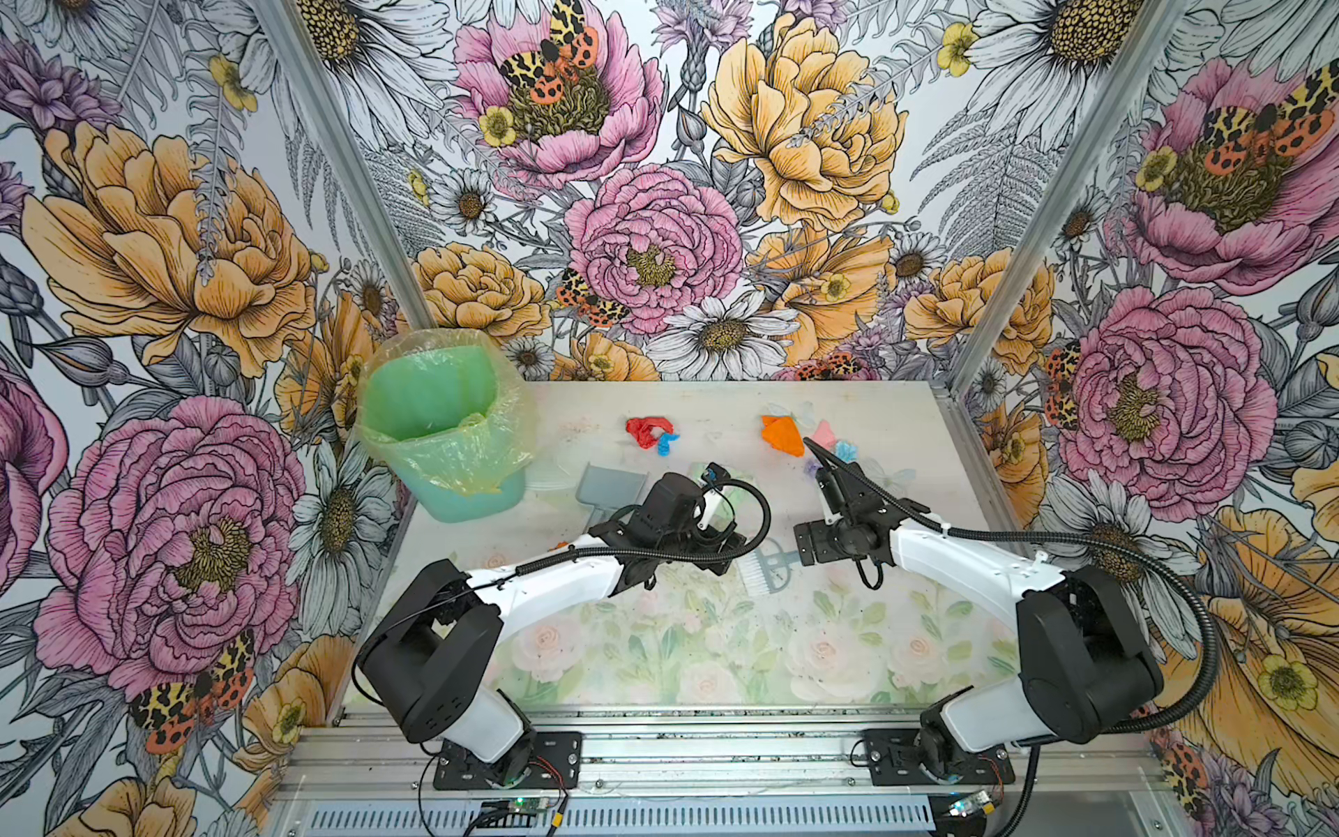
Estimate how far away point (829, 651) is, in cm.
85.9
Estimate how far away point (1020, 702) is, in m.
0.53
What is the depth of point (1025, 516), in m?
1.05
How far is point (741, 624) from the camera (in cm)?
88.4
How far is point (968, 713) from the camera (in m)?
0.62
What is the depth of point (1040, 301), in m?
1.00
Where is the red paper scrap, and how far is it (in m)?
(640, 427), 1.096 m
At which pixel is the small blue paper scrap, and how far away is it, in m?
(662, 446), 1.109 m
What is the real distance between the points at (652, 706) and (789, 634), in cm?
24.6
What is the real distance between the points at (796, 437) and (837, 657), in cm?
45.5
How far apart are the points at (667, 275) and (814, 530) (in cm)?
56.8
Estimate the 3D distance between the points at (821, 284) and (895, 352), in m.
0.28
